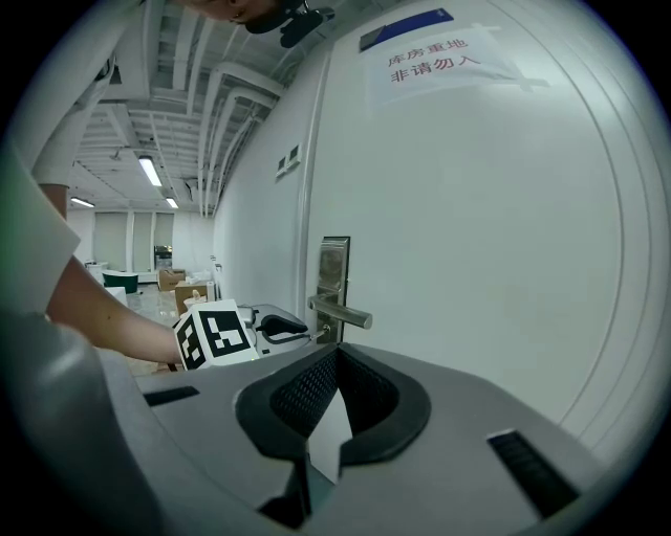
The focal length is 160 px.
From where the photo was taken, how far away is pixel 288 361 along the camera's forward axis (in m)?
0.076

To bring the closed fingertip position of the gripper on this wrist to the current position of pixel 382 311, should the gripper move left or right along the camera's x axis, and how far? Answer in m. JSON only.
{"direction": "right", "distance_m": 0.081}

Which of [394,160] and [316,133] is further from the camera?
[316,133]

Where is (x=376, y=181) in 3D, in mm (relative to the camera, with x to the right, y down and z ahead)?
(69, -146, 252)

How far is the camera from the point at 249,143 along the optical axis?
4.172 ft

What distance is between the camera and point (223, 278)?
2.146m

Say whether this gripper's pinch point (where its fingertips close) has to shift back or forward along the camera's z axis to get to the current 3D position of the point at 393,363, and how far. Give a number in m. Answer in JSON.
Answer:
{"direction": "back", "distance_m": 0.032}

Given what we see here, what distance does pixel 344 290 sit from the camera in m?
0.301

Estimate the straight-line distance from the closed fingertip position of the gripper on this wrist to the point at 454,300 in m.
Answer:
0.178

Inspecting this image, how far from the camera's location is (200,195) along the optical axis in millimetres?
2547

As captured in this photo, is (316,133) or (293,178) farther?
(293,178)

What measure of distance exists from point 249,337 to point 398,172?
32.0cm

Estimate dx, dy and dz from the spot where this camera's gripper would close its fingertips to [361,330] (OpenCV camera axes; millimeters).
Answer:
(51, 69, 175)

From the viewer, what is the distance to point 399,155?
8.67 inches

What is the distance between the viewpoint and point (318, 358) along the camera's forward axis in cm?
8.3

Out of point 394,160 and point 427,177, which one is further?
point 394,160

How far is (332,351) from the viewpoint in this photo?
0.095m

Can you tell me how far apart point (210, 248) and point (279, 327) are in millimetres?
5383

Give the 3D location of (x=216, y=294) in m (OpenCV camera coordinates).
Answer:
(-2.456, 0.597, 2.717)

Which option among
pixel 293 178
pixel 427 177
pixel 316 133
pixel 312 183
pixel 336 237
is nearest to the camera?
pixel 427 177

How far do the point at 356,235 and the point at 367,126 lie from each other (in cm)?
23.1

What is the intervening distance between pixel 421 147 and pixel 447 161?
0.161 feet

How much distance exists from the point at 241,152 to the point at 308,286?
2109 millimetres

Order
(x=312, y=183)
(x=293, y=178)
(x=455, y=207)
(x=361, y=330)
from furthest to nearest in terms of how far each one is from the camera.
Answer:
1. (x=293, y=178)
2. (x=312, y=183)
3. (x=361, y=330)
4. (x=455, y=207)

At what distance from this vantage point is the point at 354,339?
29.1cm

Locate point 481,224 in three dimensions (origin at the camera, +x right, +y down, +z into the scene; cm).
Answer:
(18.2, -5.2, 15.5)

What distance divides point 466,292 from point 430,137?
236 mm
